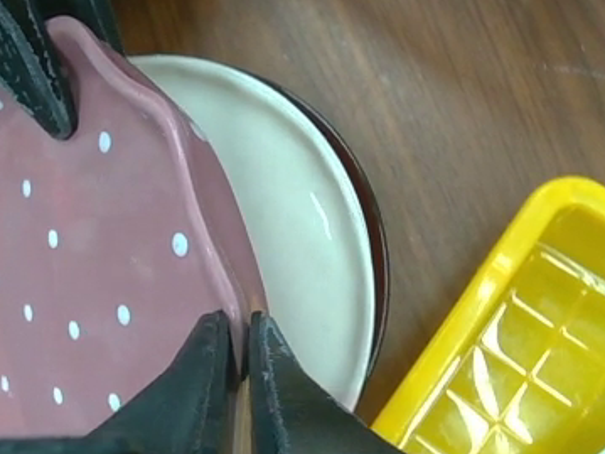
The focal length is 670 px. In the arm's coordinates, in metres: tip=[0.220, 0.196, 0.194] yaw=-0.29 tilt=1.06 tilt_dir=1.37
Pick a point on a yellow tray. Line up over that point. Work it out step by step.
Yellow tray: at (600, 324)
Spot straight below the gripper: (302, 351)
Gap right in the picture ~ 0.137 m
Gap up in the picture ~ 0.011 m
Picture right, in the arm's axes = (cos(yaw), sin(yaw)) = (cos(-0.29), sin(-0.29)) = (0.958, -0.286)
Picture up, in the arm's axes = (-sin(yaw), cos(yaw)) = (0.286, 0.958)
Move = gap right * picture right + gap up * picture up = 0.137 * (0.958, -0.286) + 0.011 * (0.286, 0.958) = (0.134, -0.029) m
Target = tip + move = (0.220, 0.196) + (0.134, -0.029) = (0.354, 0.167) m
Length of the move = sqrt(0.134**2 + (-0.029)**2) = 0.137 m
Already lined up (within 0.02 m)? 0.137 >= 0.02, so no
